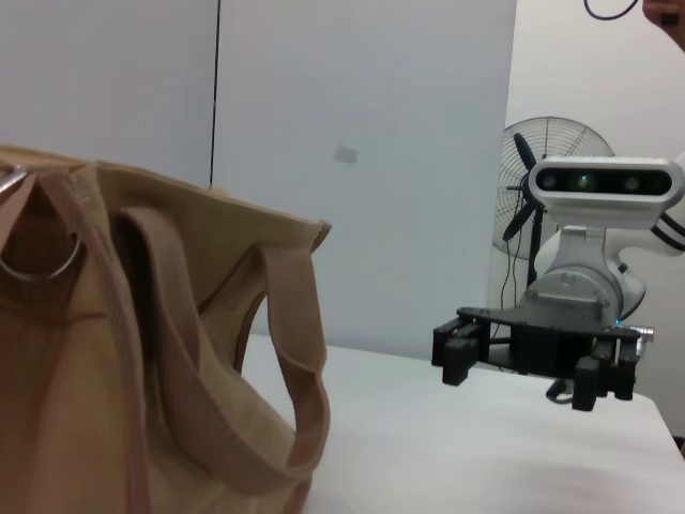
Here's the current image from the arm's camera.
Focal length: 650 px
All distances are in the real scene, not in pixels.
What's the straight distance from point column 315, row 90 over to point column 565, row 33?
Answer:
52.3 in
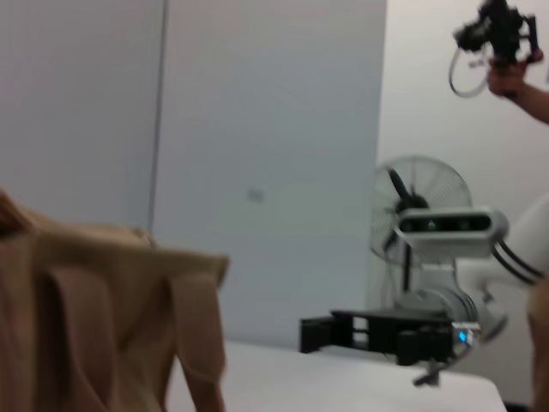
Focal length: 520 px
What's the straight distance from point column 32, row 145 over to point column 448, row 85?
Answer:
66.0 in
